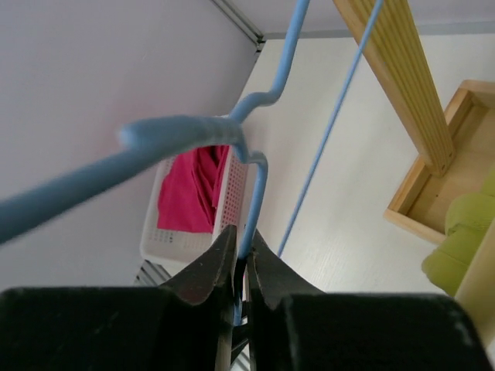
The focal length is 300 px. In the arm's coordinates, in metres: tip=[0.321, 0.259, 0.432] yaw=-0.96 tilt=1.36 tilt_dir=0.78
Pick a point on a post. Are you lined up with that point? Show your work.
Post: at (394, 54)
Spot straight below the gripper: (413, 294)
Gap right in the picture ≈ 0.078 m (measured parallel to the ground, though from here the point appears left of the landing spot)
Gap up in the picture ≈ 0.162 m
Picture right, in the arm's axes = (cos(yaw), sin(yaw)) = (cos(-0.96), sin(-0.96)) = (0.574, -0.819)
Picture up, in the arm's axes = (-sin(yaw), cos(yaw)) = (0.819, 0.574)
Move = gap right * picture right + gap up * picture up = 0.078 * (0.574, -0.819) + 0.162 * (0.819, 0.574) = (0.177, 0.029) m
Goal = tip + move = (0.321, 0.259) + (0.177, 0.029) = (0.498, 0.288) m
Distance to move = sqrt(0.177^2 + 0.029^2) = 0.179 m
Lined up (within 0.02 m)? 0.179 >= 0.02, so no
